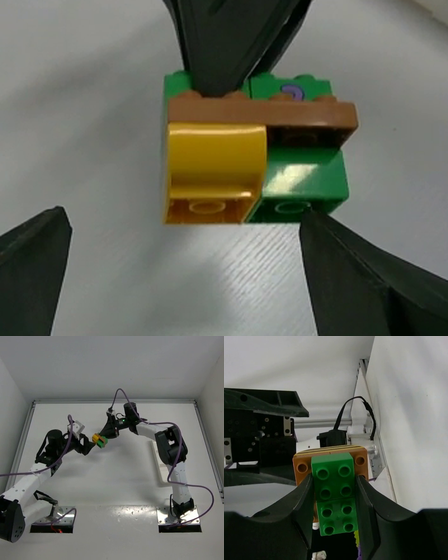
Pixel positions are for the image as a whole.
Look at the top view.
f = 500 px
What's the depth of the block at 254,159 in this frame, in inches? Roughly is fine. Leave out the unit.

6

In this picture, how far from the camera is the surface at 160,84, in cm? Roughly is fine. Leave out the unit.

39

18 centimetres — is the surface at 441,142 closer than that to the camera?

no

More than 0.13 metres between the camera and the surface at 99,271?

yes

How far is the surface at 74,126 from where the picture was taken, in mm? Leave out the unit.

368

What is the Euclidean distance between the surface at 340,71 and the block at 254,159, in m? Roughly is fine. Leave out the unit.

0.29

